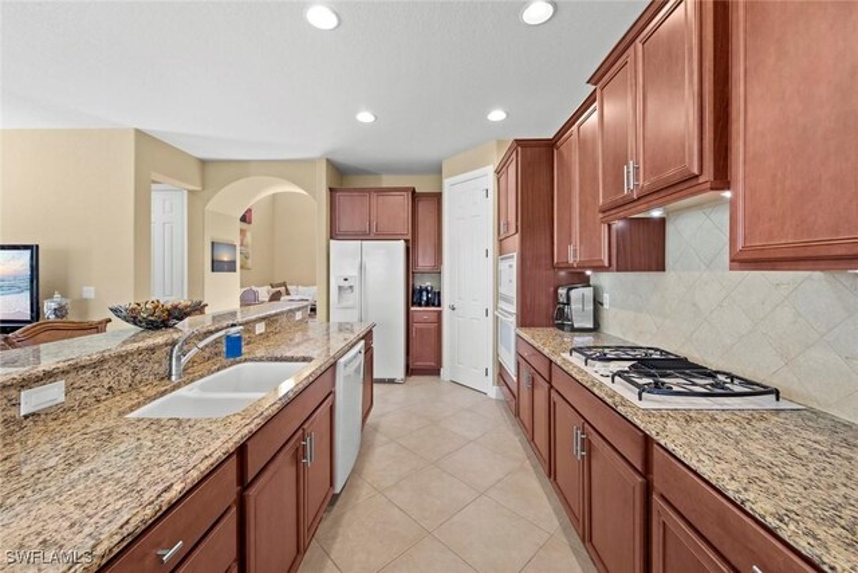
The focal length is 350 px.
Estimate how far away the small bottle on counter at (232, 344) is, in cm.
186.0
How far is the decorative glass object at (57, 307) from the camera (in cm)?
342.0
